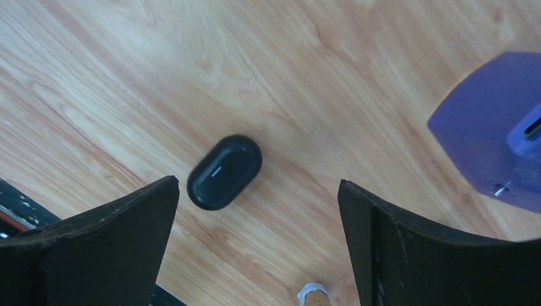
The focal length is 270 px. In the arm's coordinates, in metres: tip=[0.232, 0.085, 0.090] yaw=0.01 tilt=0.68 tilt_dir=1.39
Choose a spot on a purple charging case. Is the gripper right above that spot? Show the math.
Purple charging case: at (485, 120)
Spot straight below the gripper: (249, 159)
Gap right in the picture ≈ 0.169 m
Gap up in the picture ≈ 0.028 m
Picture right, in the arm's axes = (cos(yaw), sin(yaw)) = (cos(0.01), sin(0.01)) = (1.000, 0.010)
Picture up, in the arm's axes = (-sin(yaw), cos(yaw)) = (-0.010, 1.000)
Move = gap right · picture right + gap up · picture up = 0.169 · (1.000, 0.010) + 0.028 · (-0.010, 1.000) = (0.169, 0.030) m
Target = tip + move = (0.232, 0.085) + (0.169, 0.030) = (0.401, 0.115) m
Distance to move = √(0.169² + 0.030²) = 0.172 m
Lined up (within 0.02 m)? 0.172 ≥ 0.02, so no
